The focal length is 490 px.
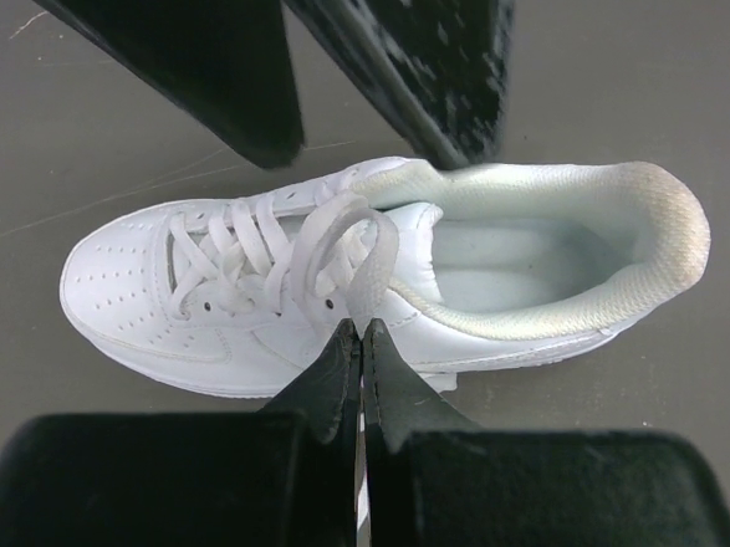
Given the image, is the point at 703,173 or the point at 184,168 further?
the point at 184,168

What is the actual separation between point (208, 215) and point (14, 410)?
0.194 meters

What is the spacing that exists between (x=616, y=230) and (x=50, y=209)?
1.056ft

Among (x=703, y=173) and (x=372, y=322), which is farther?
(x=703, y=173)

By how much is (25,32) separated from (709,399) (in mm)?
480

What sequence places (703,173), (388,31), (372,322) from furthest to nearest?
(703,173)
(372,322)
(388,31)

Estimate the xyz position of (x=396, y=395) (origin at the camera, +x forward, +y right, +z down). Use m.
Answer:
(0.088, 0.006, 0.022)

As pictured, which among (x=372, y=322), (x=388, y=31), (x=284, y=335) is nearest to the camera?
(x=388, y=31)

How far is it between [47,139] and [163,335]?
0.627 feet

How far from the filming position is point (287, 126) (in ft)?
0.367

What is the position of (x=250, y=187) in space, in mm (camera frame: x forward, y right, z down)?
(291, -69, -52)

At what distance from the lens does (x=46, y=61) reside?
0.329 meters

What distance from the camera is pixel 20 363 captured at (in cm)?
28.9

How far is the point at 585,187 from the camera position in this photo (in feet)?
0.562

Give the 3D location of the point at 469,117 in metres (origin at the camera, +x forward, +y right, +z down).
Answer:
(0.066, 0.014, -0.021)

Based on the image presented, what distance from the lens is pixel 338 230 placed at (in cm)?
15.7

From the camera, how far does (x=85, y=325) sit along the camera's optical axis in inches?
9.33

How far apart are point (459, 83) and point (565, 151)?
0.761ft

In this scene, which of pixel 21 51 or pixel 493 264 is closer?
pixel 493 264

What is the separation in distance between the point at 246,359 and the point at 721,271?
0.240 meters

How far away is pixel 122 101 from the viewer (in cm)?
31.4

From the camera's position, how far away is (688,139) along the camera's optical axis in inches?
10.28

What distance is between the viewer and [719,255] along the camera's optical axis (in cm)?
24.8
